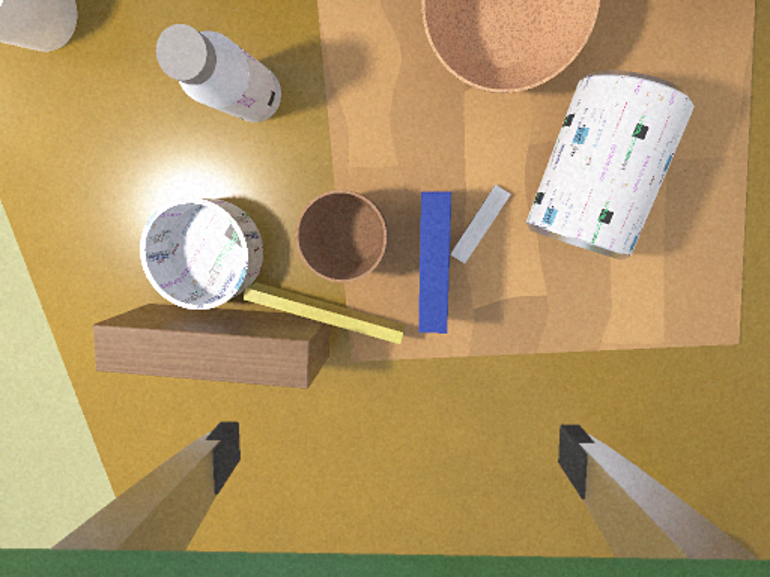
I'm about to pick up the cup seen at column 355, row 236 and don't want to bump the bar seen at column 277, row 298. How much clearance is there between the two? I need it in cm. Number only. 3
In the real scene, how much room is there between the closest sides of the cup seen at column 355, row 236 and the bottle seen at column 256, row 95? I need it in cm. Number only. 8
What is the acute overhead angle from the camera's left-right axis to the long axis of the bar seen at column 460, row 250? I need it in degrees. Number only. 58
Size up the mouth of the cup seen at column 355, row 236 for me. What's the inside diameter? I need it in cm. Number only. 6
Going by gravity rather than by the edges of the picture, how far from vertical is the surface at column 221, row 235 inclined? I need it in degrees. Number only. 90
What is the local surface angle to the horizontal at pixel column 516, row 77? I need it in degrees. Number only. 58
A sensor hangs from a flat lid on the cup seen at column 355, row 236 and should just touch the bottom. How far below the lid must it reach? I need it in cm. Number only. 5
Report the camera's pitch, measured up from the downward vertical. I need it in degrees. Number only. 12
